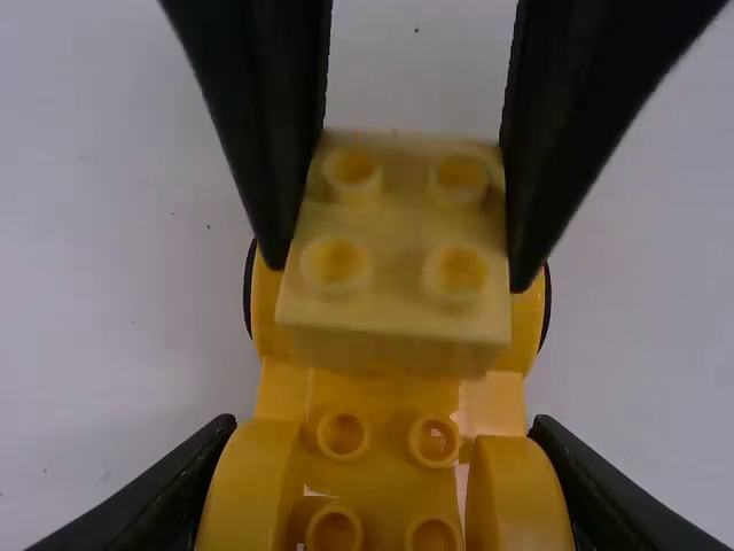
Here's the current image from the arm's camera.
Is pixel column 241, row 219 more remote from the camera than pixel column 356, row 307? Write 1 for yes and 0 for no.
=> 1
Is pixel column 565, row 200 more remote from the camera than pixel column 467, row 429? Write 1 for yes and 0 for no.
=> 0
Is the orange chassis seen at column 388, row 457 more remote from the camera than pixel column 497, row 88? Write 1 for yes and 0 for no.
=> 0
For this image, determine the depth of pixel column 262, row 295.
=> 3.4in
